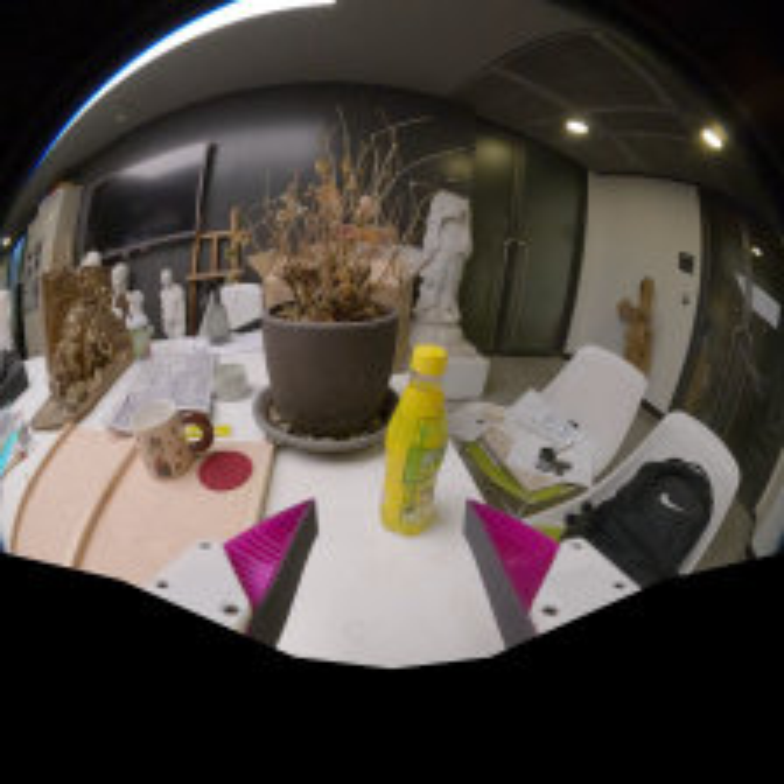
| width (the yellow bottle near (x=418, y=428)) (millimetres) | 58 |
